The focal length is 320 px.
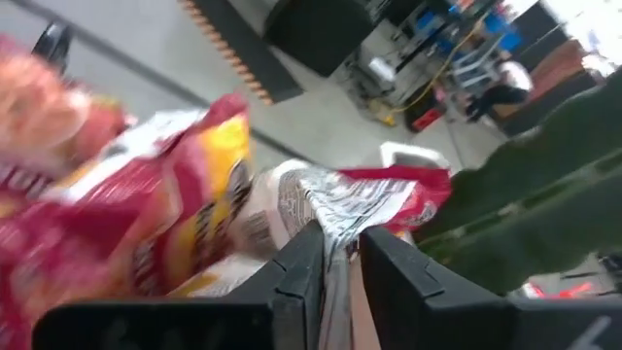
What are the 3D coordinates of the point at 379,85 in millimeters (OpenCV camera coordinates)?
(654, -928, 3137)

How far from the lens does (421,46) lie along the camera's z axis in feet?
10.042

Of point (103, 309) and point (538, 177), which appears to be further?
point (538, 177)

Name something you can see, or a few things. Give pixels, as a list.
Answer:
- red-white noodle packet (369, 195)

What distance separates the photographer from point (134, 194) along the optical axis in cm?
12.1

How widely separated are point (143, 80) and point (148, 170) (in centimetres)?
149.5

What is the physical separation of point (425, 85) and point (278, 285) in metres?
3.587

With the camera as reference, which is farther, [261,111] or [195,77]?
[261,111]

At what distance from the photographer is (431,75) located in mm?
3665

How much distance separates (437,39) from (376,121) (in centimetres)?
123.9

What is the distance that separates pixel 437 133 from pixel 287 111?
91.87 inches

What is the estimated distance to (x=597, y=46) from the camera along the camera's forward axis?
416.7 centimetres

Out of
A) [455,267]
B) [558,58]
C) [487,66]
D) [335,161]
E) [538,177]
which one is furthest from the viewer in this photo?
[558,58]

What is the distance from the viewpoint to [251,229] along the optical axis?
146 mm

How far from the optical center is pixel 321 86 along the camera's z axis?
246.4cm

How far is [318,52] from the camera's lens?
7.704 ft

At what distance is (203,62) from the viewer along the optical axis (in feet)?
5.598

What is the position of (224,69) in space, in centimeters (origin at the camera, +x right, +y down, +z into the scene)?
(-51.0, -62.3, 180.0)
